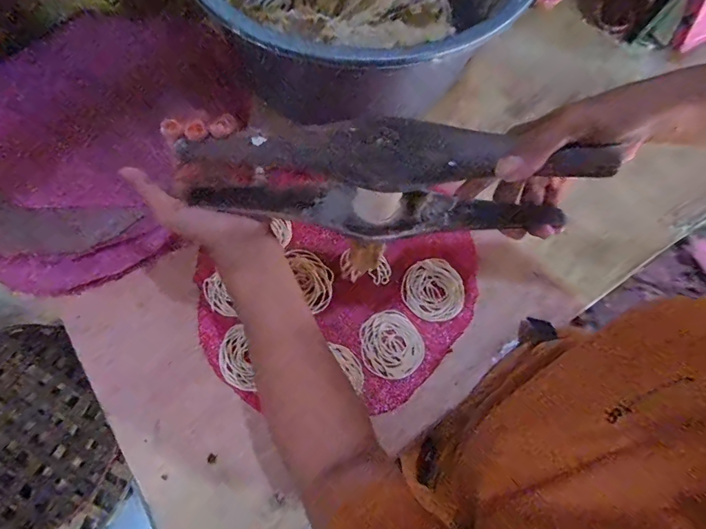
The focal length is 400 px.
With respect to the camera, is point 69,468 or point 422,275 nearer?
point 422,275

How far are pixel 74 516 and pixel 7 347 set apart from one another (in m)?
0.34

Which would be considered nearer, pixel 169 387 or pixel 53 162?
pixel 169 387

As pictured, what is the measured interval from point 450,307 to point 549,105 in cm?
35.9

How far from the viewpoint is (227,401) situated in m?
0.42

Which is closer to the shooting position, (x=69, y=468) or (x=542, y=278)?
(x=542, y=278)

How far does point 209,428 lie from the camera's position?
412 mm

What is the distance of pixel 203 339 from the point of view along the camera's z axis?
0.44 metres

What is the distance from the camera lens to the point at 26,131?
0.59 m

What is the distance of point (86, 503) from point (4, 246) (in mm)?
536

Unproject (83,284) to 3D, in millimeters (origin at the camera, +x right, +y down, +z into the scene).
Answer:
(-315, 24, 438)

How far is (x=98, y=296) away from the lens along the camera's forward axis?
17.32 inches

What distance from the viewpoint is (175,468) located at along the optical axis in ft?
1.32

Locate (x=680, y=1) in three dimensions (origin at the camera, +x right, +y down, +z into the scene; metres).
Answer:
(0.454, -0.368, 0.590)

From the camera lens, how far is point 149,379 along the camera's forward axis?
1.378 ft

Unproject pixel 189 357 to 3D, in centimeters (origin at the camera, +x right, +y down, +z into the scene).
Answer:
(-18.5, 10.5, 43.3)

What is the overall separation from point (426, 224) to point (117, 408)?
1.219 ft

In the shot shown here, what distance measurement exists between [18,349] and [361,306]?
73.3cm

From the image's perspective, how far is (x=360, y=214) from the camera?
33.8 centimetres

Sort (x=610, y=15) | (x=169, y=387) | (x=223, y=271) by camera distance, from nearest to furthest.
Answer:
(x=223, y=271) < (x=169, y=387) < (x=610, y=15)

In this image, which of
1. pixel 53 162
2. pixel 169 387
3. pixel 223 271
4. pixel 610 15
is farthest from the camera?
pixel 610 15

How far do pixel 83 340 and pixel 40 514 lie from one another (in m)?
0.52

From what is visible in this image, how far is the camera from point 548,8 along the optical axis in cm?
63.3
